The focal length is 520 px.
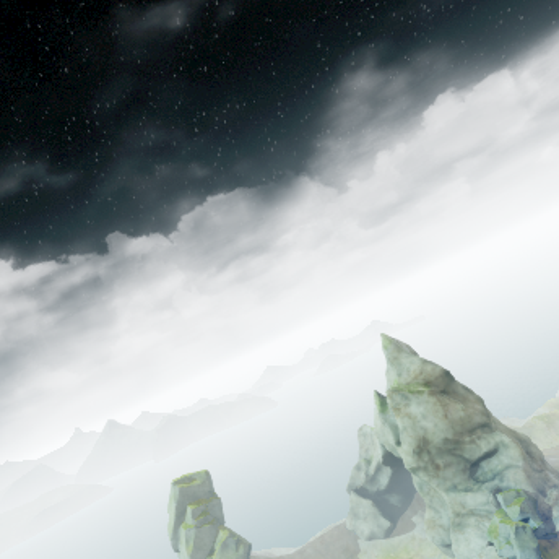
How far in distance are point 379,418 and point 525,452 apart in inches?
743

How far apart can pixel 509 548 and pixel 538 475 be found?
11.5 metres

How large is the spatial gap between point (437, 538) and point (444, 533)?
130cm

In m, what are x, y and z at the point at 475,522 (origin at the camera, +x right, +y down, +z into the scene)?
(23.07, 29.00, 59.88)

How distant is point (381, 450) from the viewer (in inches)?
3080

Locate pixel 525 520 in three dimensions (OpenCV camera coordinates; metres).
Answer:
(27.68, 27.51, 57.54)

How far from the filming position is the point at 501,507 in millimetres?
59761

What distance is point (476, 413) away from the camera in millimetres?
67518

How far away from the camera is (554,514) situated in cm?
5770

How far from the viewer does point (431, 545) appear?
72172 millimetres

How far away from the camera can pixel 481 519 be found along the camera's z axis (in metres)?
59.5

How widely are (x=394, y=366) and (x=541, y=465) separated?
21.6 m

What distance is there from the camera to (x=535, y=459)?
65.3m

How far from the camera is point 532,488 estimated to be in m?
60.7

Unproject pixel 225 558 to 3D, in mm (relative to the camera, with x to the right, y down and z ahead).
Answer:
(-8224, 41974, 72620)

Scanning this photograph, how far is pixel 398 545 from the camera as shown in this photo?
248 feet
